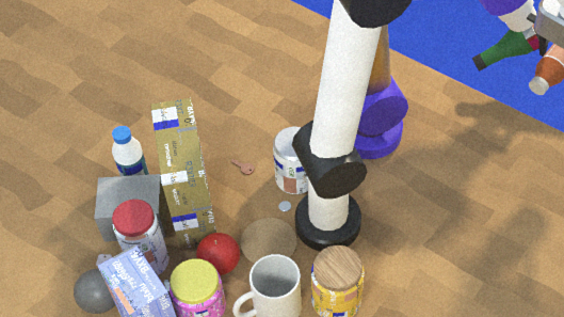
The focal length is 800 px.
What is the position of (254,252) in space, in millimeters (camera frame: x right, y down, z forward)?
(-47, 161, 1370)

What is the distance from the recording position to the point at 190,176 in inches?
48.27

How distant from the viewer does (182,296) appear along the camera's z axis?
1.222 m

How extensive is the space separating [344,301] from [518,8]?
22.33 inches

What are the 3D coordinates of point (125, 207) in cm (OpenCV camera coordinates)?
(-24.2, 7.7, 126.3)

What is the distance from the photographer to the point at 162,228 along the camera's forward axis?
1.376 meters

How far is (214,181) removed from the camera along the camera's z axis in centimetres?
146.7

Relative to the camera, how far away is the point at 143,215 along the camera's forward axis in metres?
1.254

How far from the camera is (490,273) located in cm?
132.9

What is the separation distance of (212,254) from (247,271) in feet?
0.266

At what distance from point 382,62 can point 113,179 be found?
496mm

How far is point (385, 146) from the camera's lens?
1.461 meters

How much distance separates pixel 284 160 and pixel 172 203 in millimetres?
211

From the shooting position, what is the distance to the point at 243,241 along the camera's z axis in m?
1.383
